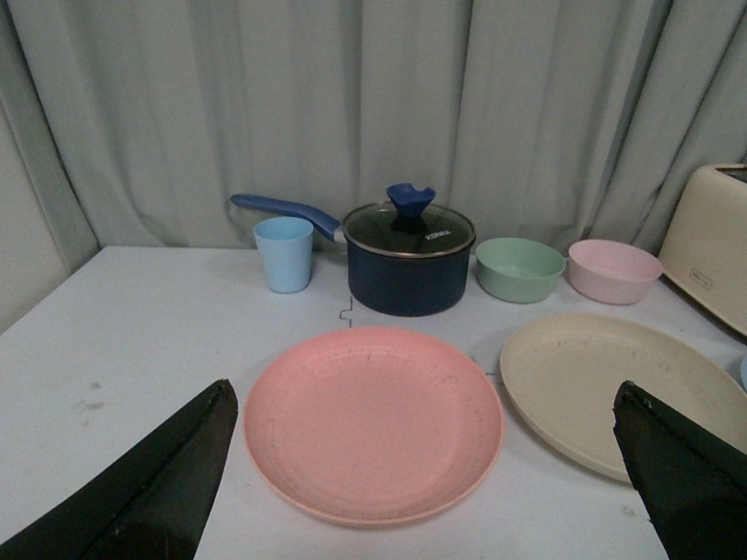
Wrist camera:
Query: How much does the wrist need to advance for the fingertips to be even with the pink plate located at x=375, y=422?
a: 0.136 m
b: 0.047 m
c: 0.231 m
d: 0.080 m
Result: c
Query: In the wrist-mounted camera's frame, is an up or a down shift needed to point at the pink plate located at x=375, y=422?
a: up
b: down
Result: b
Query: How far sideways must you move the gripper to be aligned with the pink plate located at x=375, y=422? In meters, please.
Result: left: 0.006 m
